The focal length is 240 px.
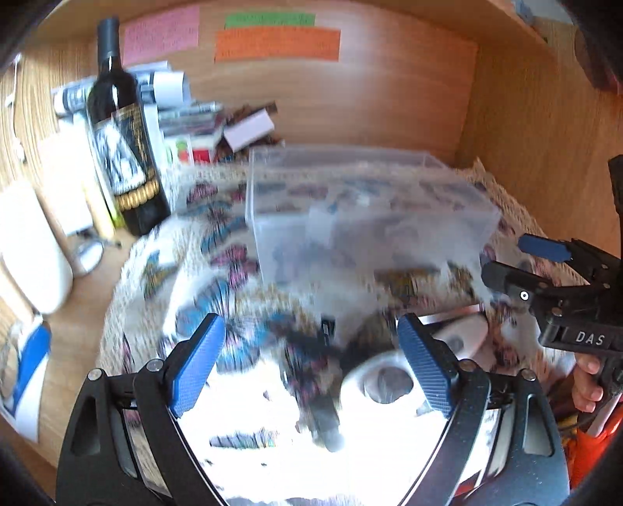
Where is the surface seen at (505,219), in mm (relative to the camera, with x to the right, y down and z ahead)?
(360, -59, 334)

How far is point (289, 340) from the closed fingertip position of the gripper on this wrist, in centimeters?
5.3

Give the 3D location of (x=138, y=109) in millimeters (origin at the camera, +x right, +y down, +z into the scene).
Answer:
(-190, -156, 175)

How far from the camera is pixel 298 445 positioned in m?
0.110

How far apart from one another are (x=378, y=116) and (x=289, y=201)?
26.4 cm

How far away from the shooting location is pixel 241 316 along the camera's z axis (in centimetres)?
18.1

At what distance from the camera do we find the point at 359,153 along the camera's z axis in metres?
0.298

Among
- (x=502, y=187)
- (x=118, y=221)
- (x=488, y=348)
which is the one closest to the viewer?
(x=488, y=348)

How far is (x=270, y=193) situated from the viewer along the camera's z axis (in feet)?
1.065

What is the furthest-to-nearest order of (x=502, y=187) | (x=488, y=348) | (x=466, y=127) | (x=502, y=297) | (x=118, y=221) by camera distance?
(x=466, y=127) → (x=502, y=187) → (x=118, y=221) → (x=502, y=297) → (x=488, y=348)

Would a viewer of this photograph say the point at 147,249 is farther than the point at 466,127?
No

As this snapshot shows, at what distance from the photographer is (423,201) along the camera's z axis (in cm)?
34.2

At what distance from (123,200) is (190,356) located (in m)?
0.246

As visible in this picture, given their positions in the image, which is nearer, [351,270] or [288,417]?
[288,417]

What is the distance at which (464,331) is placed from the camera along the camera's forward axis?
15.7 cm

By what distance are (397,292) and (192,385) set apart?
18.6 centimetres

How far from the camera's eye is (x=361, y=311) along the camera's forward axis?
0.630 ft

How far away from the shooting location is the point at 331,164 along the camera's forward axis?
0.326 meters

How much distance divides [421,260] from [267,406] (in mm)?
197

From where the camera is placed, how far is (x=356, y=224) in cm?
17.3

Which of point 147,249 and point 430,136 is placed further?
point 430,136

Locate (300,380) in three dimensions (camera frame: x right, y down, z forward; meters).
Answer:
(-0.008, 0.088, 0.146)

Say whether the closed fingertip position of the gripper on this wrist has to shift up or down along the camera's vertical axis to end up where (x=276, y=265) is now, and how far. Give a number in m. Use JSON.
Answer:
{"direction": "up", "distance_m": 0.023}

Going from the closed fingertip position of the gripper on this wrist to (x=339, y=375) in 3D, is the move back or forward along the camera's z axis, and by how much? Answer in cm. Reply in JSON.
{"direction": "forward", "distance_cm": 2.0}

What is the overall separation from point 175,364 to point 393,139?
19.77 inches

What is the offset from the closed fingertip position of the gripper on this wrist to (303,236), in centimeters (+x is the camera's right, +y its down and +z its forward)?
(-0.6, -4.6, 4.3)

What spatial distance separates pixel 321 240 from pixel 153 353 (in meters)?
0.156
